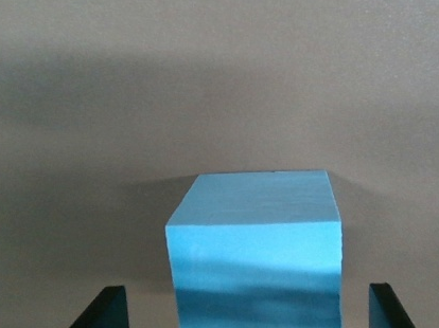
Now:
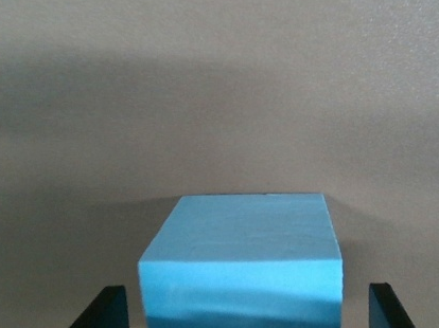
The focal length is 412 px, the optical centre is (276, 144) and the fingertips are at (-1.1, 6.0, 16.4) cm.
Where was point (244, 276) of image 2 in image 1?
[256, 237]
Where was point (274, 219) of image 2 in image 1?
[281, 191]
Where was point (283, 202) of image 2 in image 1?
[290, 178]
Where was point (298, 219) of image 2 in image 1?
[303, 191]
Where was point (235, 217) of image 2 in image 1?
[248, 190]
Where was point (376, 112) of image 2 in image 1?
[373, 95]
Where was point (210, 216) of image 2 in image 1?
[225, 190]
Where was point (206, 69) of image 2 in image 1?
[218, 59]
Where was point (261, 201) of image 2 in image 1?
[270, 177]
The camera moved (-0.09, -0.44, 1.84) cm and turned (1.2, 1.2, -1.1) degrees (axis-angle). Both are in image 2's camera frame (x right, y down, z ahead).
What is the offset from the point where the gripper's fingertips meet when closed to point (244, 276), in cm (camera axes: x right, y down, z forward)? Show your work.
Same point in image 1: (256, 237)
Lens distortion: small
Corrected for the turn = (256, 237) rotated by (-1.2, -1.2, 1.1) degrees = (245, 246)
Shift in y = 246 - 276 = -30 px
Pixels from centre = 246 - 144 = 102 px
Depth = (focal length * move down - pixels from centre * move ahead) / shift = (412 * (-0.44) - 102 * 1.84) / (-30) = (-181.28 - 187.68) / (-30) = -368.96 / (-30) = 12.3 cm
Right of the camera = (x - centre x) * depth / focal length = (244 - 276) * 12.3 / 412 = -1.0 cm
Down from the camera = (y - centre y) * depth / focal length = (276 - 144) * 12.3 / 412 = 3.9 cm
From the fingertips = (right, down, depth) - fingertips = (-1.0, 3.9, 12.3) - (-1.1, 6.0, 16.4) = (0.1, -2.1, -4.1) cm
Would the fingertips close on that exact spot? no
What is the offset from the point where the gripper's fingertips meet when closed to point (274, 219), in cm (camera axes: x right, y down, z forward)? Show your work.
Same point in image 1: (281, 191)
Lens distortion: small
Corrected for the turn = (281, 191) rotated by (-1.2, -1.2, 1.1) degrees = (271, 200)
Shift in y = 200 - 219 = -19 px
Pixels from centre = 200 - 144 = 56 px
Depth = (focal length * move down - pixels from centre * move ahead) / shift = (412 * (-0.44) - 56 * 1.84) / (-19) = (-181.28 - 103.04) / (-19) = -284.32 / (-19) = 15.0 cm
Right of the camera = (x - centre x) * depth / focal length = (274 - 276) * 15.0 / 412 = -0.1 cm
Down from the camera = (y - centre y) * depth / focal length = (219 - 144) * 15.0 / 412 = 2.7 cm
From the fingertips = (right, down, depth) - fingertips = (-0.1, 2.7, 15.0) - (-1.1, 6.0, 16.4) = (1.0, -3.3, -1.4) cm
Would the fingertips close on that exact spot? no
